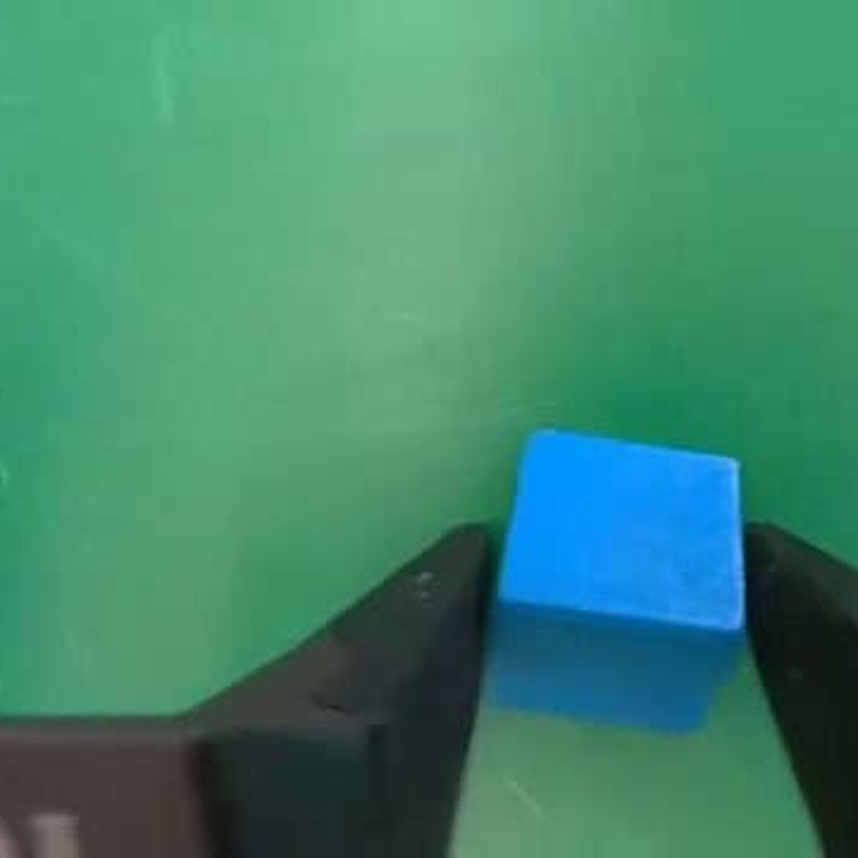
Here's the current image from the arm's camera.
Camera-to-matt blue cube range (inches)?
3.9

Could you tell me the width of the matt blue cube (inches)?
1.2

